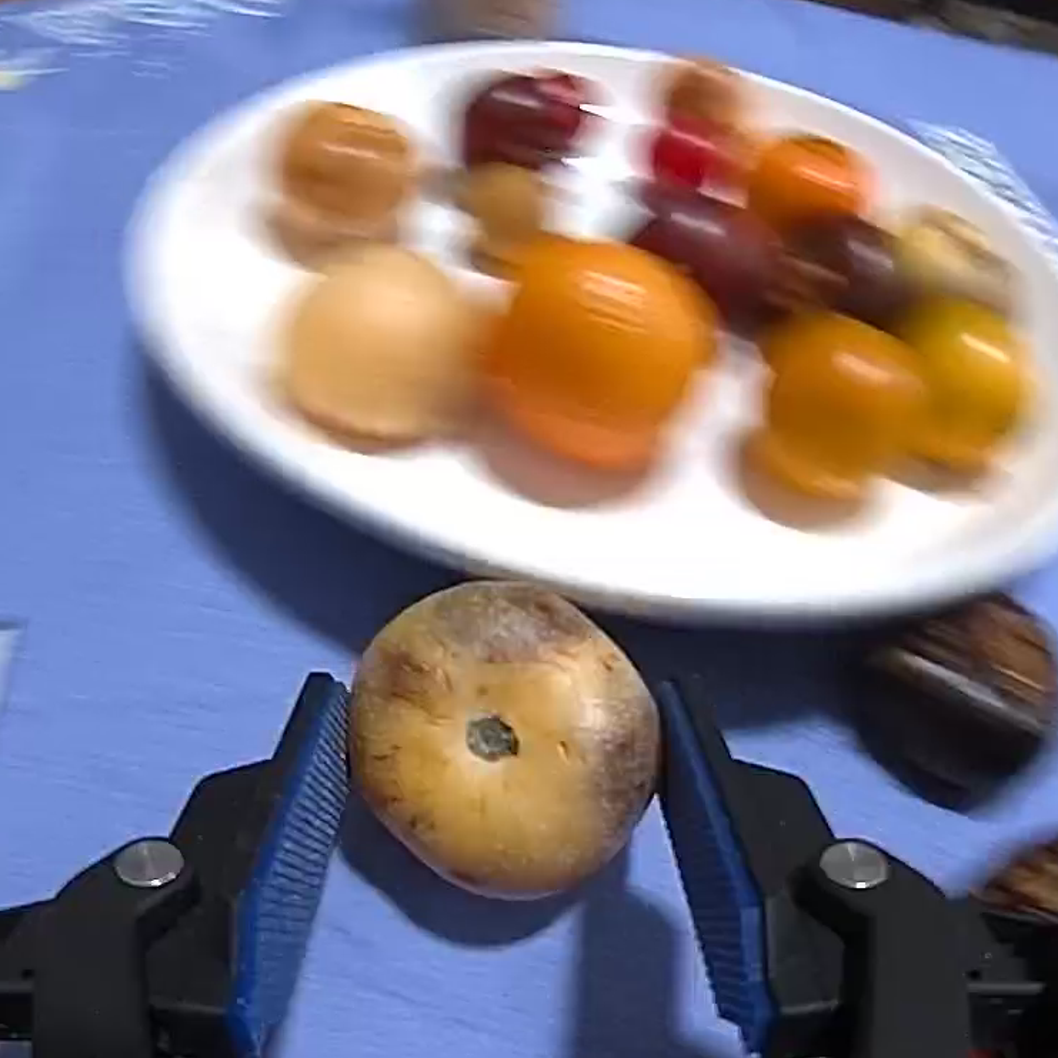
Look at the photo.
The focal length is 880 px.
Question: Is the tan speckled fruit near column 507, row 737 more than 4 inches wide, edge to edge?
(A) Yes
(B) No
Answer: (B) No

Question: For the tan speckled fruit near column 507, row 737 and the white plate, which is farther from the camera?
(A) the tan speckled fruit
(B) the white plate
Answer: (B) the white plate

